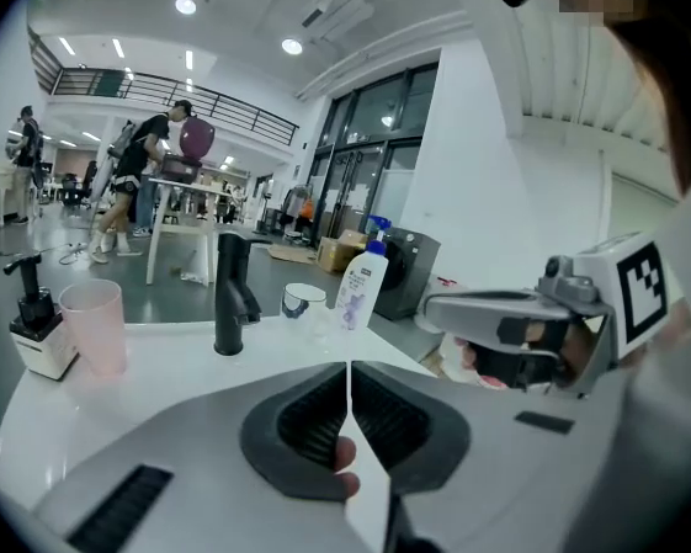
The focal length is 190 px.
> Is distance camera to the white cup smaller than 50 cm?
Yes.
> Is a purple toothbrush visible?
No.
> The spot at pixel <372, 125> — depth (centimetres)? Digits only.
331
